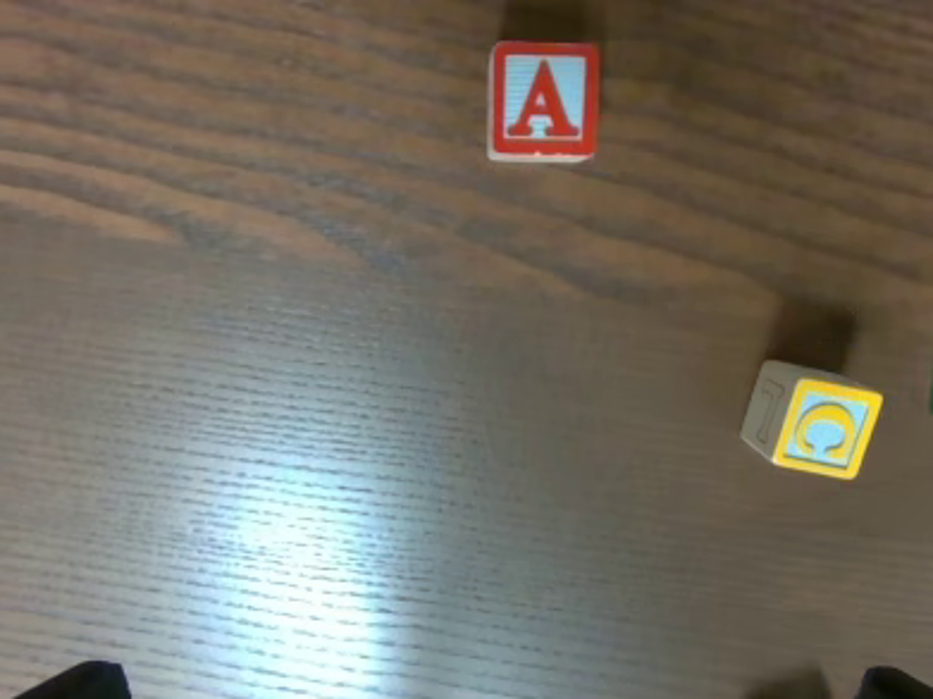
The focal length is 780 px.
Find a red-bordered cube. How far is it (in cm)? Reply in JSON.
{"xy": [542, 72], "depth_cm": 21.5}
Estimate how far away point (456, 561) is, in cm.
28.8
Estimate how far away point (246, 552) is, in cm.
28.4
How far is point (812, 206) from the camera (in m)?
0.26
